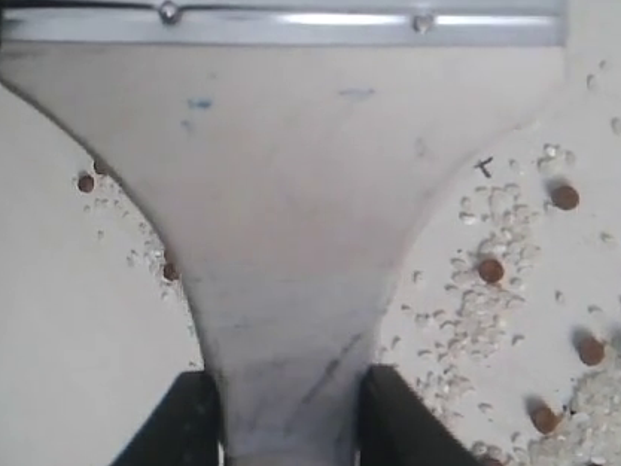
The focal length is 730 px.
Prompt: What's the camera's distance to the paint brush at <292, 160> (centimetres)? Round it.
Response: 10

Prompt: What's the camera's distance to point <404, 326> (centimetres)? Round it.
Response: 26

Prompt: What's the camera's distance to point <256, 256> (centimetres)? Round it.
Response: 10

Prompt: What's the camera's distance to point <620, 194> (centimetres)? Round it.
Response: 22

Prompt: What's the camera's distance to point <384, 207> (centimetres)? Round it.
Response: 10

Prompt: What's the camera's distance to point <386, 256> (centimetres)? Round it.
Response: 10

